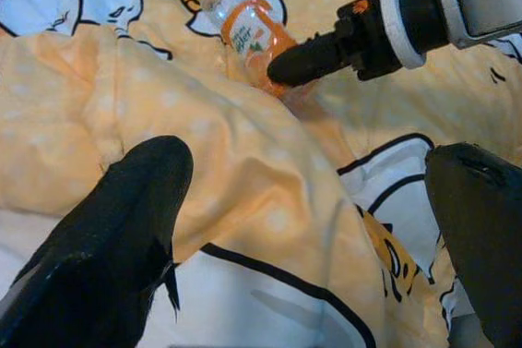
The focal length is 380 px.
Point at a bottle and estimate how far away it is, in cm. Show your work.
Location: (232, 4)
Edge pixels: (222, 37), (270, 5)
Apparent span = √((270 - 222)² + (37 - 5)²) = 58 px
Actual span ≈ 5.2 cm
Distance = focal length × actual span / apparent span = 380 × 5.2 / 58 = 34.1 cm
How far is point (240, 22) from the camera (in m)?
0.33
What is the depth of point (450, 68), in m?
0.40
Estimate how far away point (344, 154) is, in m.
0.32
